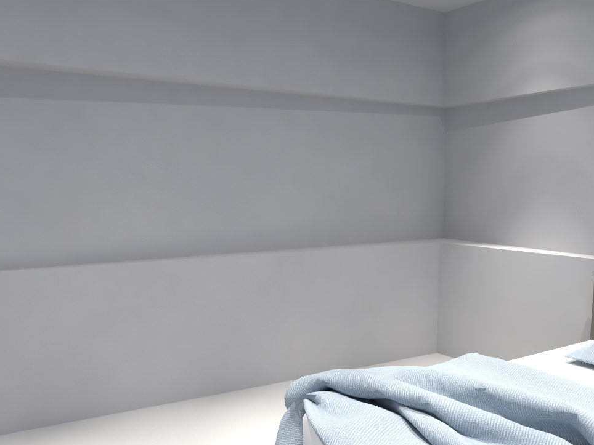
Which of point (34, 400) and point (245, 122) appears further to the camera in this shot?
point (245, 122)

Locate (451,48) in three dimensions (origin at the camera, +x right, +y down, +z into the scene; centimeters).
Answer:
(124, -140, 441)

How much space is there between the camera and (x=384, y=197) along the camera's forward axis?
4339mm

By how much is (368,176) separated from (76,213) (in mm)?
2157

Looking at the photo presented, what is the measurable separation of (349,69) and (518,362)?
2.26 m

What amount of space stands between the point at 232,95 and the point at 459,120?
1.98 metres

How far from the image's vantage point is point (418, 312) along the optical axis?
432 cm

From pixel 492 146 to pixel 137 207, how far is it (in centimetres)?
269

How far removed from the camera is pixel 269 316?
3.69 metres

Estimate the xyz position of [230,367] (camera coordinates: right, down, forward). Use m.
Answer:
(-0.44, 0.95, 3.58)

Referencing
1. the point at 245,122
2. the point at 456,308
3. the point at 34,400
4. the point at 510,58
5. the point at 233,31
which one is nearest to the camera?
the point at 34,400

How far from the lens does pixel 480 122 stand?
4.33 m

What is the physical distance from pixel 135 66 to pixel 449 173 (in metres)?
2.71

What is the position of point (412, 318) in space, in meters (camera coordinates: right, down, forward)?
(0.91, 0.75, 4.29)

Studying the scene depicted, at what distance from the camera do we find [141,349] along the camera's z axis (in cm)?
330

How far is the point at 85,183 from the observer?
10.4 ft

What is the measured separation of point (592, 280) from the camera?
346cm

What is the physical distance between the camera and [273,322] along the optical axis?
12.2 feet

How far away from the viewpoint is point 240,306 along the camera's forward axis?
11.8 feet

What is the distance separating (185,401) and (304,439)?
1398 millimetres

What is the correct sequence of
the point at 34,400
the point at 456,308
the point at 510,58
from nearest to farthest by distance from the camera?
the point at 34,400
the point at 510,58
the point at 456,308

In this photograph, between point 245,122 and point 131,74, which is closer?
point 131,74
